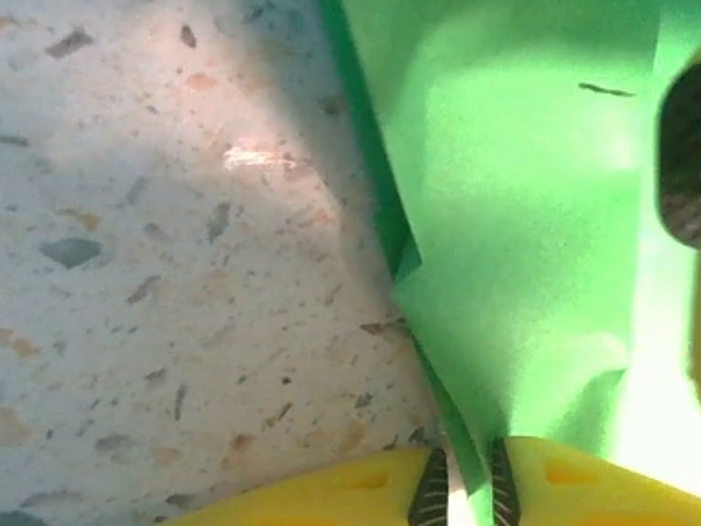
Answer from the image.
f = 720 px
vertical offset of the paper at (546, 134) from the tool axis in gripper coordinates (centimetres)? Up by 4.2 cm
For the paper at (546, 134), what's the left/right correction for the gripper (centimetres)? Right by 0.9 cm
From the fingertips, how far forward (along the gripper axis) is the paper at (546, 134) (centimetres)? 1.2 cm
